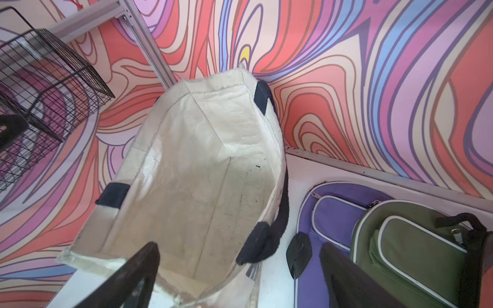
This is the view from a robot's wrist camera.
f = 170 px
Straight-line distance, gripper fingertips to the purple case near x=333, y=213? 299 mm
